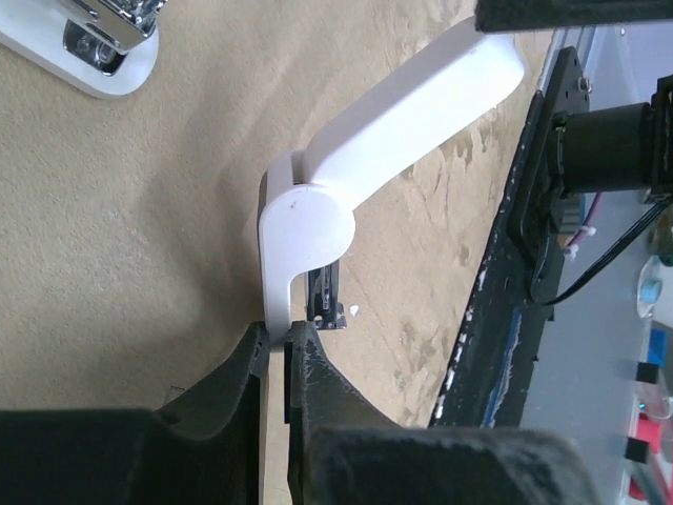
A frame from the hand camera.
what is distance between point [142, 31] and point [201, 75]
Report lengths in millimetres.
Answer:
47mm.
Depth to point [155, 96], please. Report lengths in millimetres.
Answer:
130mm.
If you measured from the camera, would point [590, 116] or point [114, 253] be closer?
Answer:
Point [114, 253].
closest to cam between point [142, 31] and point [201, 75]?
Answer:
Point [142, 31].
Report the depth value at point [521, 218]. Report lengths in millimetres.
Answer:
320mm.
